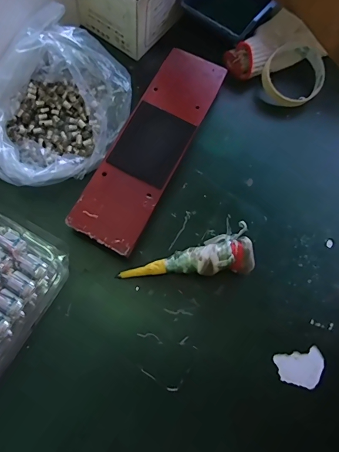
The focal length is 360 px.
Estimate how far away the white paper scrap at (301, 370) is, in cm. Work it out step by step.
Edge pixels: (273, 361), (324, 361)
Real span ≈ 5.7 cm
Span in pixels = 324 − 273 = 51 px
Depth = focal length × real span / span in pixels = 360 × 5.7 / 51 = 40.2 cm
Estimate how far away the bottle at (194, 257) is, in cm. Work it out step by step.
Edge pixels: (118, 274), (254, 266)
Real span ≈ 15.6 cm
Span in pixels = √((254 − 118)² + (274 − 266)²) = 136 px
Depth = focal length × real span / span in pixels = 360 × 15.6 / 136 = 41.3 cm
